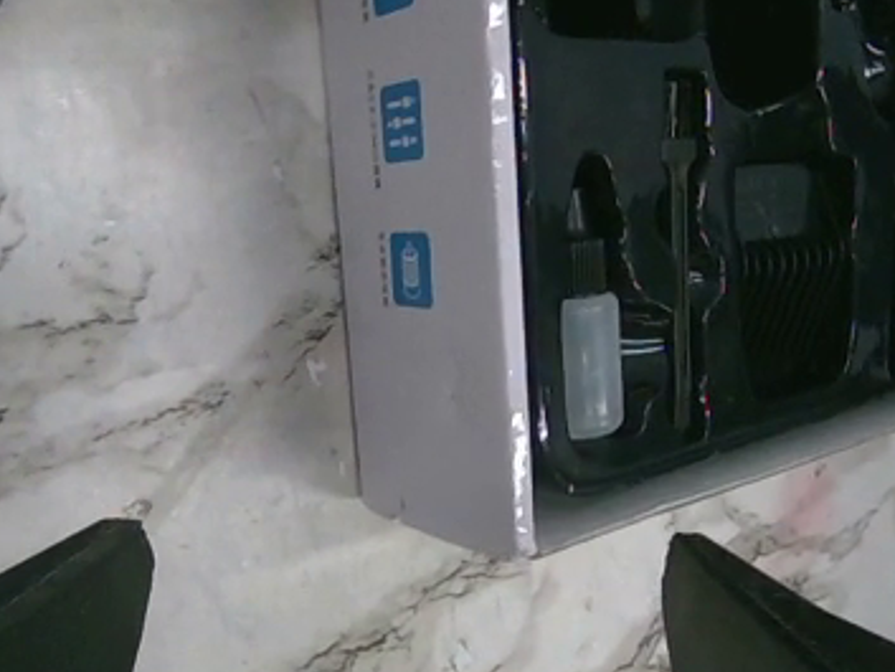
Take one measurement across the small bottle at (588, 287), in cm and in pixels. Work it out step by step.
Real size ≈ 5.1 cm
Endpoints: (585, 198), (595, 439)
Size in the image = √((595 - 585)² + (439 - 198)²) = 241 px
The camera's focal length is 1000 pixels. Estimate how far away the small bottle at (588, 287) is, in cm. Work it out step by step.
Depth = focal length × real size / size in the image = 1000 × 5.1 / 241 = 21.2 cm
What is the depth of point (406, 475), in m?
0.227
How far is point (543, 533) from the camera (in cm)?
20.2
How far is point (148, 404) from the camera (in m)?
0.213
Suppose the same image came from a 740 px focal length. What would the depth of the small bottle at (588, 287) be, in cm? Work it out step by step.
Depth = focal length × real size / size in the image = 740 × 5.1 / 241 = 15.7 cm
